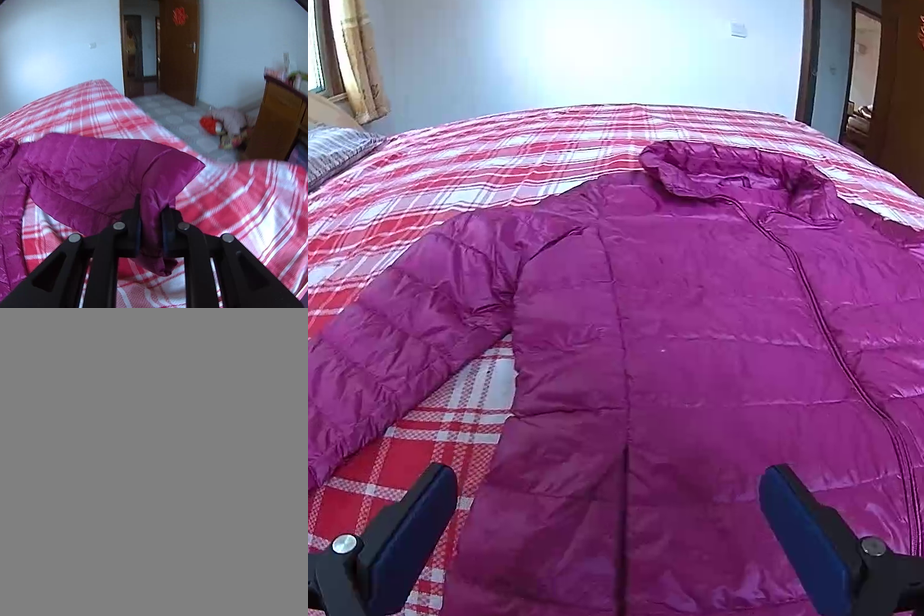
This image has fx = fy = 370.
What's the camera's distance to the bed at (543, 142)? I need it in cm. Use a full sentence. The estimated depth of the bed at (543, 142) from the camera is 71.1cm.
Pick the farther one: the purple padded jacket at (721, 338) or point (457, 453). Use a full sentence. Of the purple padded jacket at (721, 338) and point (457, 453), the one farther from the camera is the purple padded jacket at (721, 338).
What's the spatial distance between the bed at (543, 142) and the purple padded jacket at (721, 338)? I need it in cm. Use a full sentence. The 3D distance between the bed at (543, 142) and the purple padded jacket at (721, 338) comes to 66.0cm.
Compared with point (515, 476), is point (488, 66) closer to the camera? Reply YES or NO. NO
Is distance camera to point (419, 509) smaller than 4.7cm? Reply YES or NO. NO
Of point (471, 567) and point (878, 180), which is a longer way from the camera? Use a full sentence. Between point (878, 180) and point (471, 567), the one that lies farther from the camera is point (878, 180).
